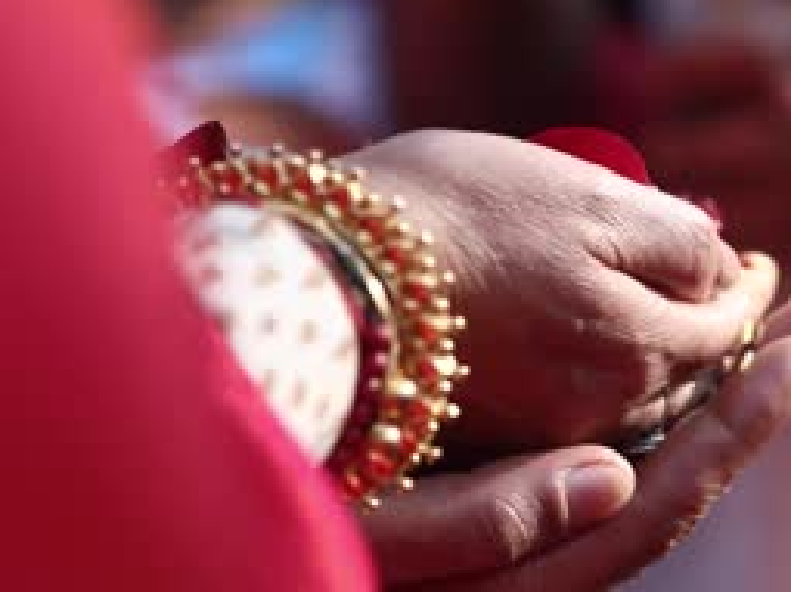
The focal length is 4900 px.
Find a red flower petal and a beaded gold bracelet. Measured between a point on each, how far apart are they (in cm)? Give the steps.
Red flower petal: at (600, 150), depth ≈ 99.4 cm
Beaded gold bracelet: at (376, 286), depth ≈ 95.2 cm
Gap across the image ≈ 5.0 cm
Depth gap = 99.4 − 95.2 = 4.2 cm
Total distance = √(gap across the image² + depth gap²) = √(5.0² + 4.2²) = 6.5 cm
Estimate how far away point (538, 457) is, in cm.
98.2
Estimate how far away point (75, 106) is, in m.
0.798
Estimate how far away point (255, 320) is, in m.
0.910
